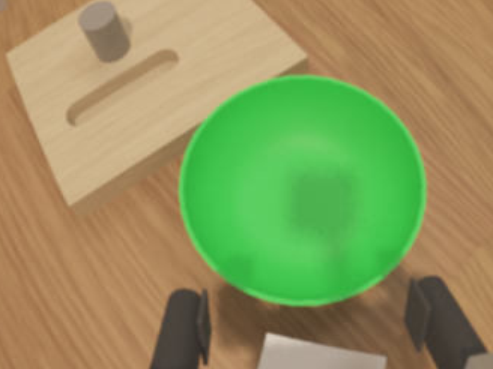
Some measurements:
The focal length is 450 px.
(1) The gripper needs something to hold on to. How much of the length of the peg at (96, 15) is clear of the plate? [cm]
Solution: 4.3 cm.
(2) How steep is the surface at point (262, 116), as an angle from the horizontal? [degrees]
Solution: 52 deg.
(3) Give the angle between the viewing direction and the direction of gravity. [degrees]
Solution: 22 deg.
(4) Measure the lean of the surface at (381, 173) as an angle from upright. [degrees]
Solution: 48 deg.
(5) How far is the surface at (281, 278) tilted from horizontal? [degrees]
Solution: 43 deg.
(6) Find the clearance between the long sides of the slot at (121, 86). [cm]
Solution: 2.5 cm.
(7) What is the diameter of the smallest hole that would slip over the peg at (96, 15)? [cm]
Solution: 3.2 cm.
